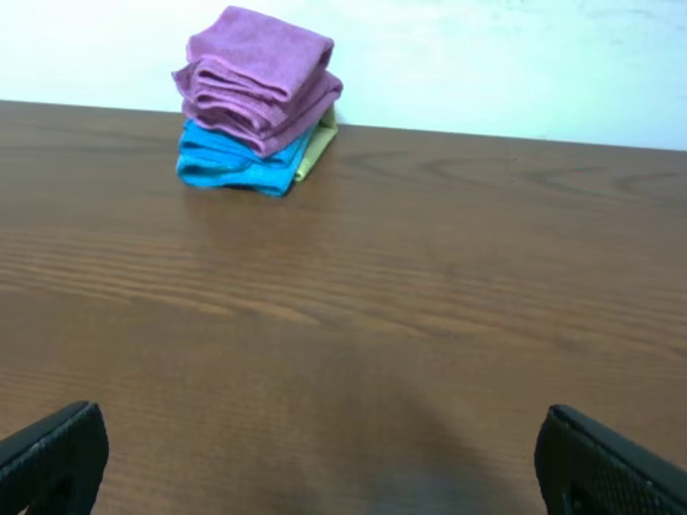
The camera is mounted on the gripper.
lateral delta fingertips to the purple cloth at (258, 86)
0.051 m left.
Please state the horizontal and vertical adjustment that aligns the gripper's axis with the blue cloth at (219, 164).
0.095 m left; 0.043 m down.
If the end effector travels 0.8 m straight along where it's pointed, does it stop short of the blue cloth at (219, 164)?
Nope.
